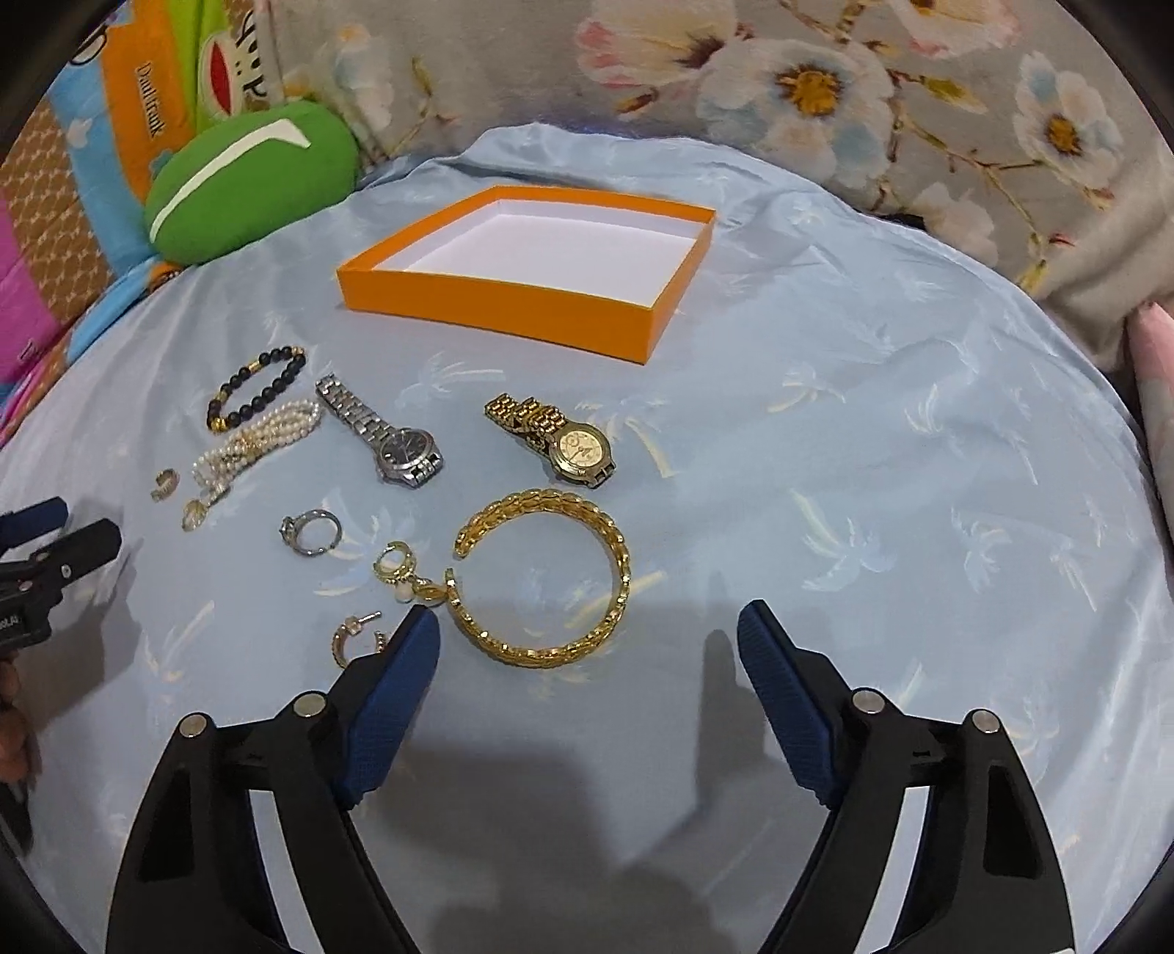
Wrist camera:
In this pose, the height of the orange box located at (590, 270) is 2.9 centimetres.
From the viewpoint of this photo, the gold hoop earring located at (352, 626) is 12.3 centimetres away.
